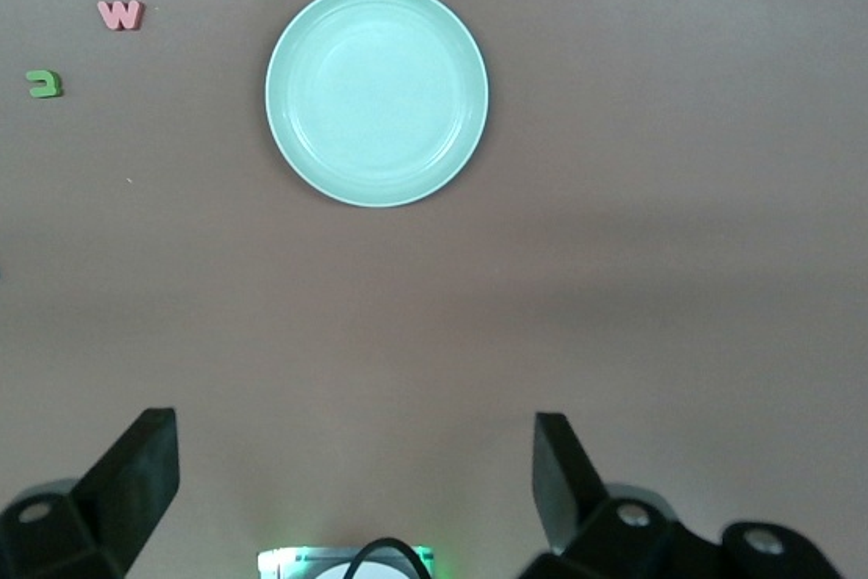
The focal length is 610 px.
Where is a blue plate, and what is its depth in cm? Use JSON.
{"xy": [377, 79], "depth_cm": 55.4}
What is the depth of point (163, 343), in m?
0.611
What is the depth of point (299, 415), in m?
0.633
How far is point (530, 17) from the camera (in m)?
0.552
